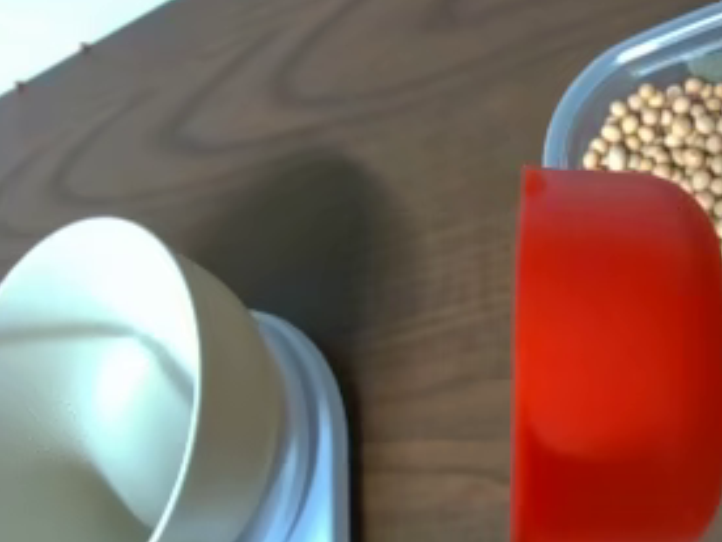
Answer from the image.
Would you say the surface at x=427, y=291 sits under 0.17 metres away from the camera? Return a boolean.
False
Would you say the surface at x=608, y=129 sits under 0.6 metres away from the camera? Return a boolean.
True
Would you say the surface at x=367, y=77 sits under 0.75 metres away from the camera? Return a boolean.
True
Would you say the surface at x=275, y=488 sits under 0.2 metres away from the camera? Return a boolean.
False
Would you say the surface at x=119, y=540 sits under 0.2 metres away from the camera? Return a boolean.
False
Would you say the surface at x=236, y=475 sits under 0.26 metres away from the camera? Return a boolean.
False
What's the z-distance of the surface at x=244, y=506 from the camera, in meters?
About 0.34 metres.
